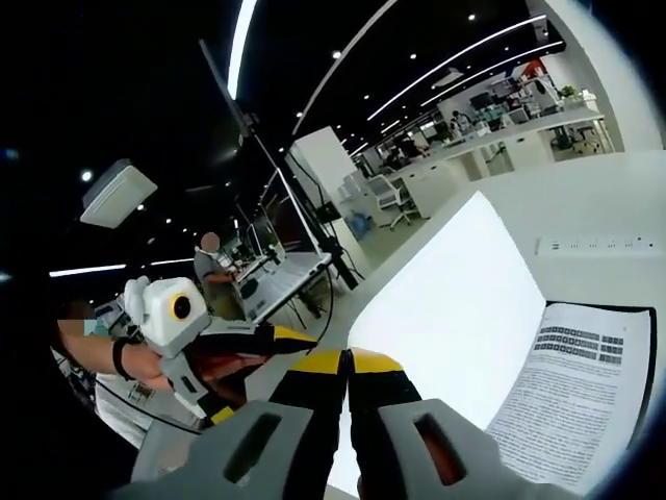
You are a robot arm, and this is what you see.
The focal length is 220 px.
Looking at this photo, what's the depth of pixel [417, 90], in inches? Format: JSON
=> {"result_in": 168.9}
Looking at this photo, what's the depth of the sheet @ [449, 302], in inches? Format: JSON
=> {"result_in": 5.2}
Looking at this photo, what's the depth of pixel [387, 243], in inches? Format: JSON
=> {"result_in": 118.8}
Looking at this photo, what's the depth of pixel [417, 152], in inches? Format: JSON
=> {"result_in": 172.7}
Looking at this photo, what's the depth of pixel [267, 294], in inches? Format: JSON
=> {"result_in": 22.0}
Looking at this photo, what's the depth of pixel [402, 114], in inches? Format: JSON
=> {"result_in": 188.7}
